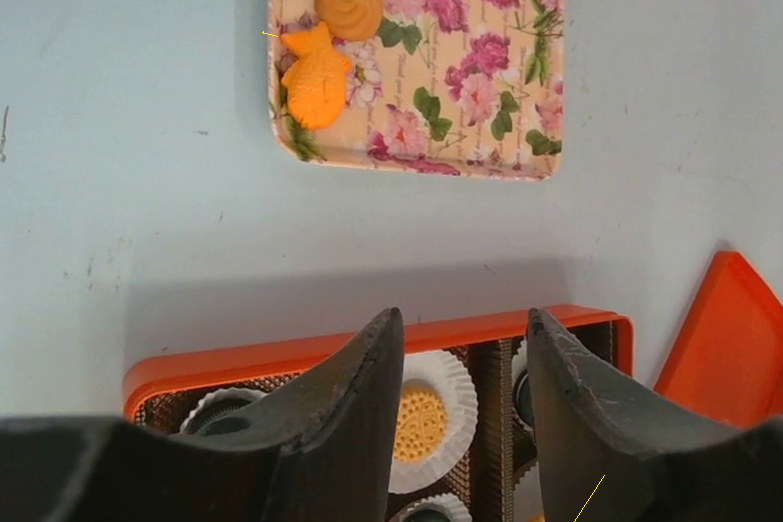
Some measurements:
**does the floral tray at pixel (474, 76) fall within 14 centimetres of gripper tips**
No

